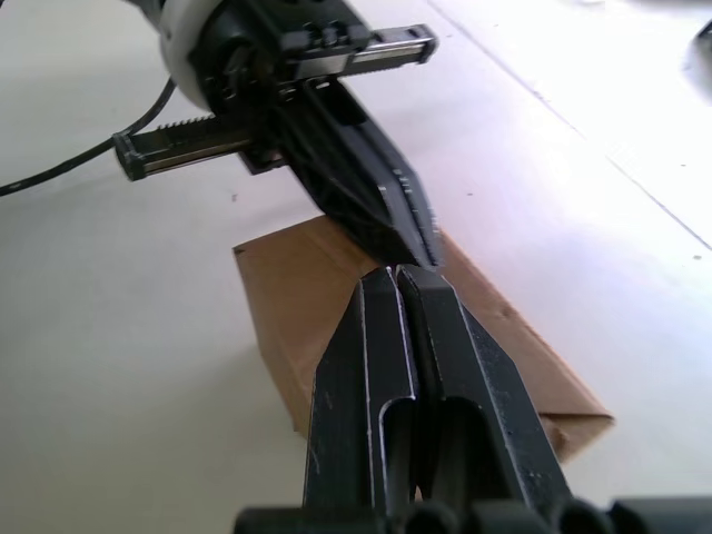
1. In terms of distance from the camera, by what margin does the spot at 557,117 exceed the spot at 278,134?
14.9 centimetres
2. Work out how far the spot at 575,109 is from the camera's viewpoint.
30.0 centimetres
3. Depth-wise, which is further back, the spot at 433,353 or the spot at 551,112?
the spot at 551,112
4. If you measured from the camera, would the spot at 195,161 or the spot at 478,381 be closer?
the spot at 478,381
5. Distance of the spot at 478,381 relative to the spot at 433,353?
0.8 centimetres
